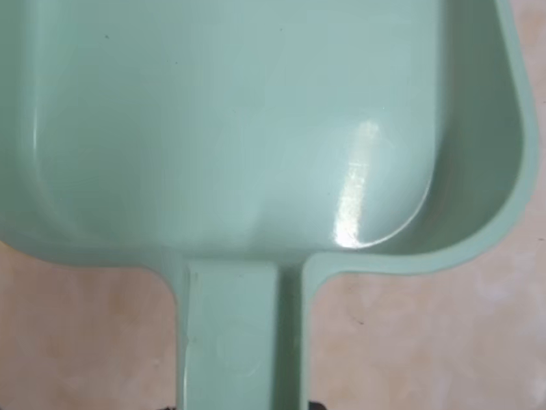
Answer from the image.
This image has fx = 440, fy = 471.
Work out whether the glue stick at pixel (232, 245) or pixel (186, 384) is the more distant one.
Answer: not visible
Any dustpan in view?
Answer: yes
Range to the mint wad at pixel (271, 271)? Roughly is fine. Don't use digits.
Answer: not in the image
